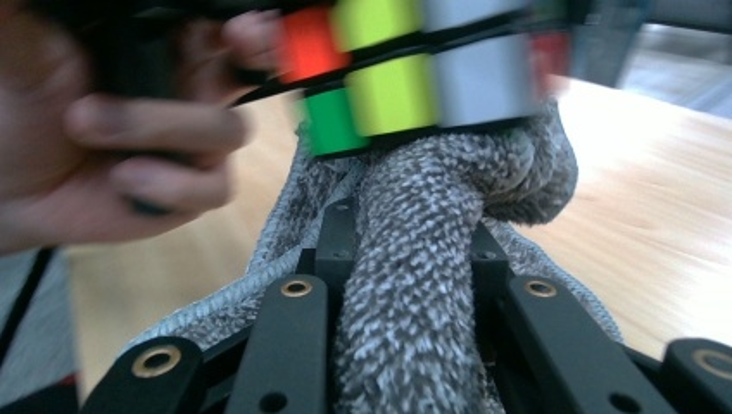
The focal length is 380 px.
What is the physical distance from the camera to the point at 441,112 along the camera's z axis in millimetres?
80

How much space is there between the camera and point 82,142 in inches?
5.40

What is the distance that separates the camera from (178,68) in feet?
0.50

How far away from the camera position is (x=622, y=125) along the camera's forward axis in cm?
39.5

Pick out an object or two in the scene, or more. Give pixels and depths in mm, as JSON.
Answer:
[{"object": "cloth", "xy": [415, 259], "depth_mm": 66}, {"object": "cube", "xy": [406, 78], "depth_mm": 79}]

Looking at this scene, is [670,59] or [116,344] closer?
[116,344]

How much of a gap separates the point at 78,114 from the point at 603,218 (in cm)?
31.9

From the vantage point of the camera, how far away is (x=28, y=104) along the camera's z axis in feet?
0.42

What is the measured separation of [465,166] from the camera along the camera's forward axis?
75 mm

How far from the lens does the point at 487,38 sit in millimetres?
72

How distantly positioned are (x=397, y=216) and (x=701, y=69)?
298.0cm

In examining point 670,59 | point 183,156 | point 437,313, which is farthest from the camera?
point 670,59

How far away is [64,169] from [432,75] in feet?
0.50

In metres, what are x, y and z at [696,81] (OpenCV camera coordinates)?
(1.807, -0.680, 2.032)

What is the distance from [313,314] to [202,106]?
4.67 inches

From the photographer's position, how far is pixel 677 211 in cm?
28.3

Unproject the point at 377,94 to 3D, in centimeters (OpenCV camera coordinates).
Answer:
(0.3, -2.5, 8.2)

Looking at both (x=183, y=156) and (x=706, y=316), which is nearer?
(x=183, y=156)
